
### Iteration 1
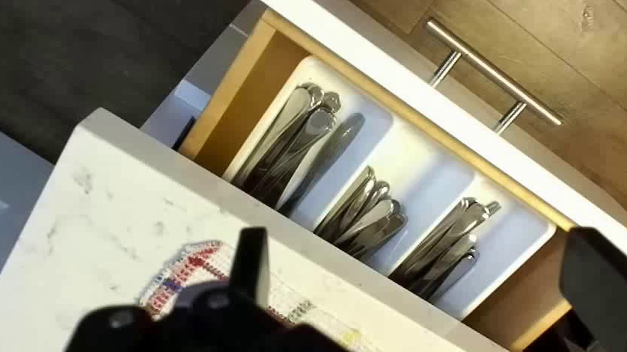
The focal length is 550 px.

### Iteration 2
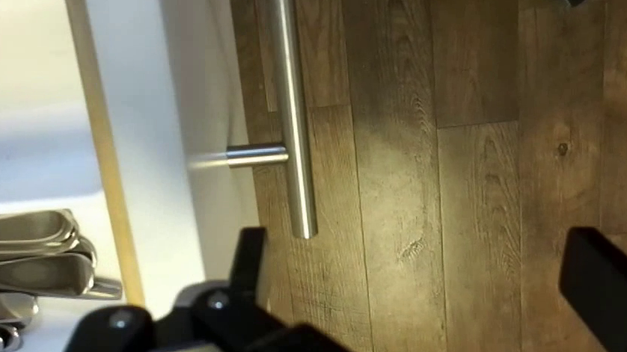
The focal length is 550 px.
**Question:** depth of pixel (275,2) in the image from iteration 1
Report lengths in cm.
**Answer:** 38.2 cm

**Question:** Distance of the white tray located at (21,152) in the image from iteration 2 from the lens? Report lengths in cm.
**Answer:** 25.4 cm

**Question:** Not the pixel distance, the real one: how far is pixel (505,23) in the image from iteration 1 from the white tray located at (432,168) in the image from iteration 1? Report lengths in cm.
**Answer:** 79.3 cm

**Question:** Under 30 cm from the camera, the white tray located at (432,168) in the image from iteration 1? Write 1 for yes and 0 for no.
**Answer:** 0

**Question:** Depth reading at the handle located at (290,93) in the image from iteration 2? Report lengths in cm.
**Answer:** 23.2 cm

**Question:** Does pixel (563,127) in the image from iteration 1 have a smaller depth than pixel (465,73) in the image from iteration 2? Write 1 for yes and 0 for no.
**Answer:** 0

